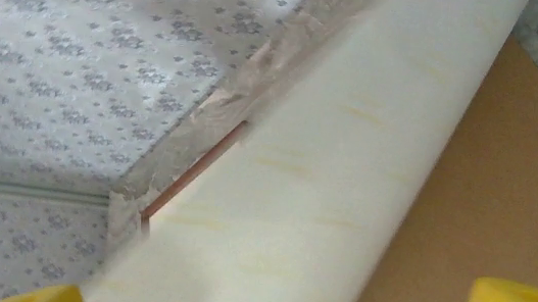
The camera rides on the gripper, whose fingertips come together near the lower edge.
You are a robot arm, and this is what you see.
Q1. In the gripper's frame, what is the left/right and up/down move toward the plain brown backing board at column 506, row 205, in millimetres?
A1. 174 millimetres to the right, then 91 millimetres down

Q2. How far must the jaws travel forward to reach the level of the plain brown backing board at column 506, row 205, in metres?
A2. 0.18 metres

